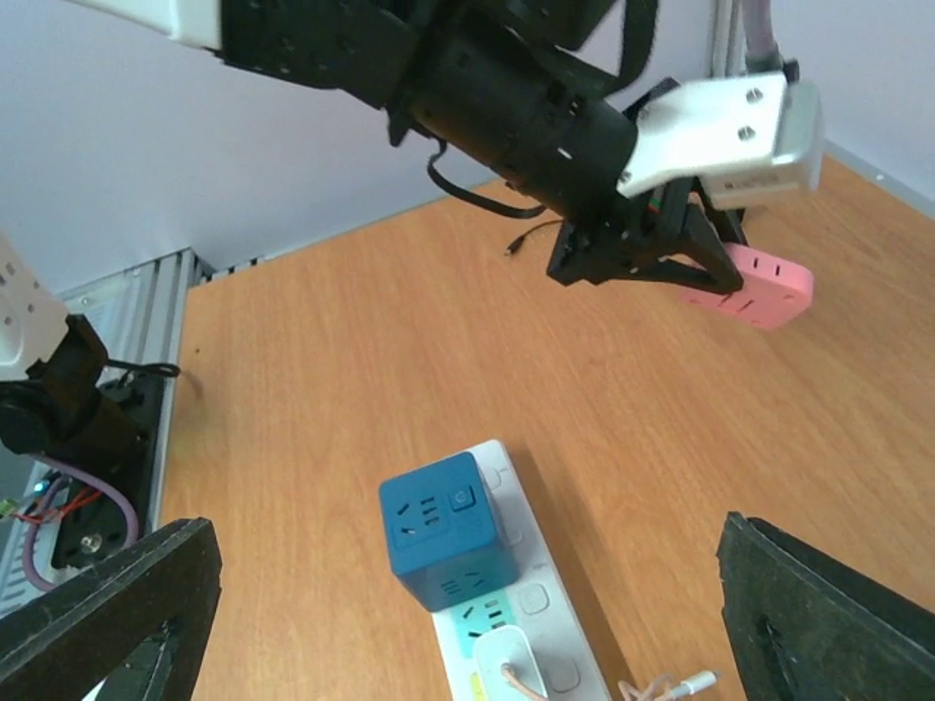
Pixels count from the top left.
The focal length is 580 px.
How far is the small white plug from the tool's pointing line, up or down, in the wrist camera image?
Down: 7.1 inches
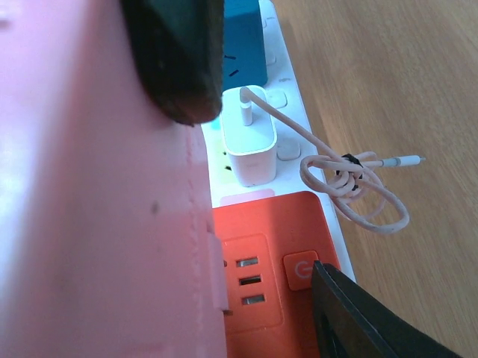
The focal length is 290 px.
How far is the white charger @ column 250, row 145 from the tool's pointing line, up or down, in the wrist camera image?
Up: 0.9 inches
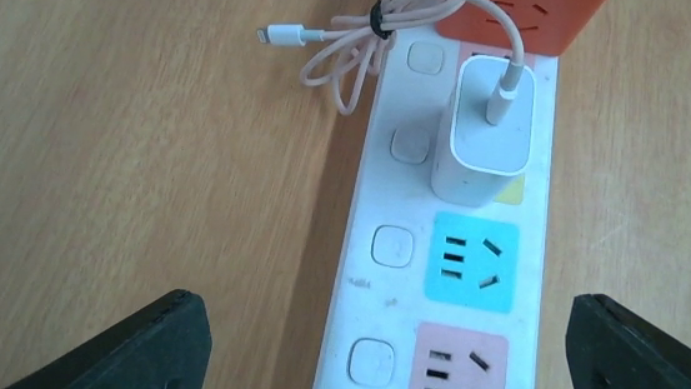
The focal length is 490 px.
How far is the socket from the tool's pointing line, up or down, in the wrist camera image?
Down: 2.7 inches
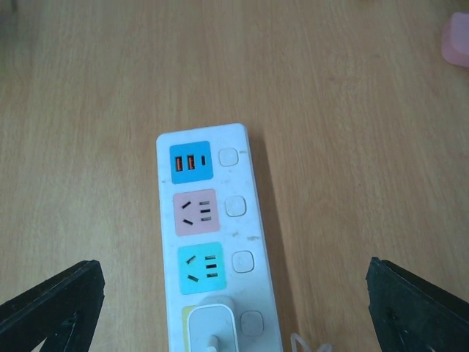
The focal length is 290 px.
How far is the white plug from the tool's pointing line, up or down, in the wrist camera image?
Down: 3.0 inches
